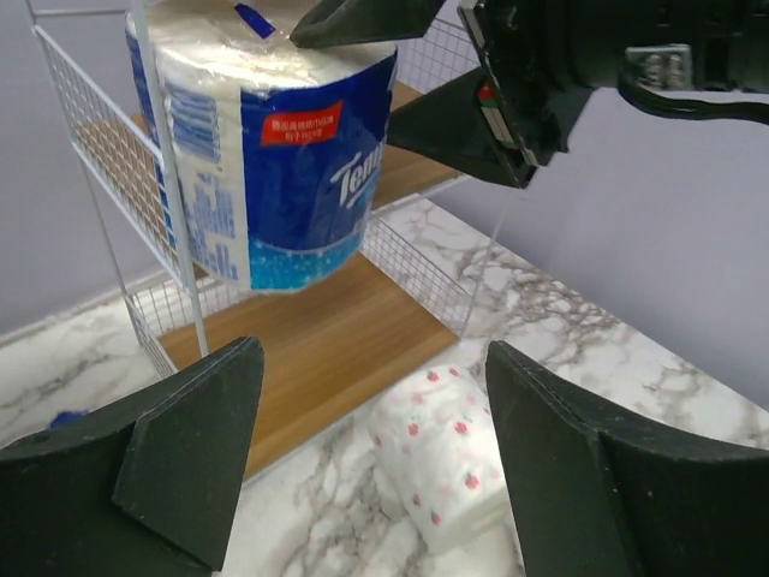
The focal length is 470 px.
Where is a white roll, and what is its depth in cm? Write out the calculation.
Position in the image: (430, 426)
Edges: (403, 381), (489, 527)
Size in the image = √((489 - 403)² + (527 - 381)²) = 169 px
Actual size ≈ 14.0 cm
Depth = focal length · actual size / size in the image = 470 · 14.0 / 169 = 38.9 cm
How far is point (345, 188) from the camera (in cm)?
21.6
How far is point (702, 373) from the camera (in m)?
0.599
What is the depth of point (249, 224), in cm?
20.8
